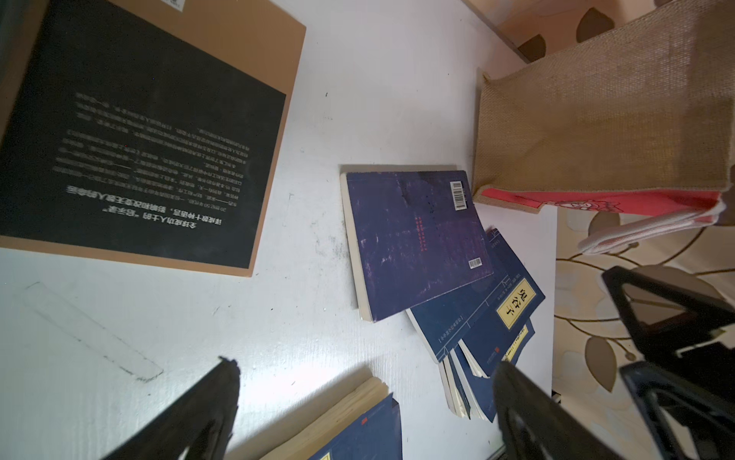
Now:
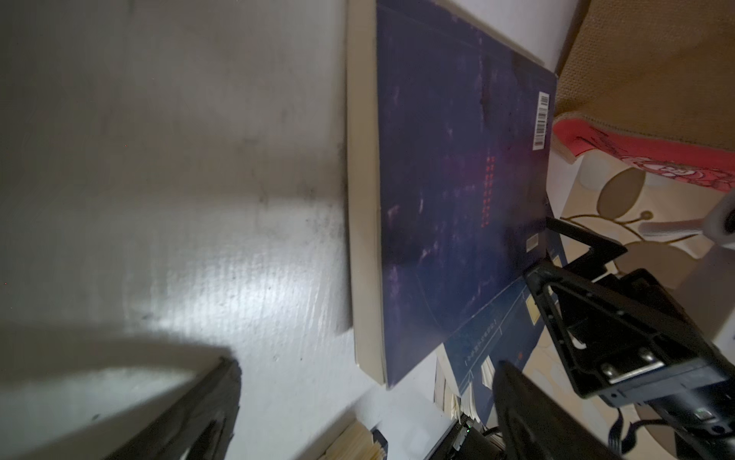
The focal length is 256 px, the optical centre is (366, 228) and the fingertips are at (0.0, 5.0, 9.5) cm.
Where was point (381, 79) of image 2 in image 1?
[351, 199]
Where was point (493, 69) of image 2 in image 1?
[407, 182]
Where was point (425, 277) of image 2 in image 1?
[387, 271]
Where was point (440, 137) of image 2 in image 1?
[382, 212]
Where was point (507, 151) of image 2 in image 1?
[431, 213]
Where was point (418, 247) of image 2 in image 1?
[379, 257]
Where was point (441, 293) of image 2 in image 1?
[400, 281]
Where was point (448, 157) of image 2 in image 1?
[388, 219]
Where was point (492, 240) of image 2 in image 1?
[434, 258]
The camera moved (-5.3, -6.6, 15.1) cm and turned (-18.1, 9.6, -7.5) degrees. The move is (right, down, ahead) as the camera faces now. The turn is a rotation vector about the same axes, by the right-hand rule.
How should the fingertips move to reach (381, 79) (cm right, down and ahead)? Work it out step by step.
Same point in image 1: (351, 199)
Lens distortion: small
With the camera's turn undone = (351, 199) rotated by (18.1, -9.6, 7.5) degrees = (314, 104)
Shift in x = 314 - 381 = -67 px
Pixels from centre = 314 - 366 = -52 px
Depth = (focal length * move right - pixels from centre * move ahead) / shift = (256 * (-5.3) - (-52) * 15.1) / (-67) = (-1356.8 - (-785.2)) / (-67) = -571.6 / (-67) = 8.5 cm
Right of the camera ≈ 0.5 cm
Down from the camera ≈ -4.7 cm
From the fingertips = (right, down, depth) - fingertips = (0.5, -4.7, 8.5) - (0.0, 5.0, 9.5) = (0.5, -9.7, -1.0) cm
Between the fingers? no
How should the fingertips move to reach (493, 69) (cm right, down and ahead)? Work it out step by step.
Same point in image 1: (407, 182)
Lens distortion: small
With the camera's turn undone = (407, 182) rotated by (18.1, -9.6, 7.5) degrees = (378, 96)
Shift in x = 378 - 493 = -115 px
Pixels from centre = 378 - 366 = 12 px
Depth = (focal length * move right - pixels from centre * move ahead) / shift = (256 * (-5.3) - 12 * 15.1) / (-115) = (-1356.8 - 181.2) / (-115) = -1538 / (-115) = 13.4 cm
Right of the camera ≈ 6.6 cm
Down from the camera ≈ -7.8 cm
From the fingertips = (right, down, depth) - fingertips = (6.6, -7.8, 13.4) - (0.0, 5.0, 9.5) = (6.6, -12.8, 3.9) cm
Between the fingers? no
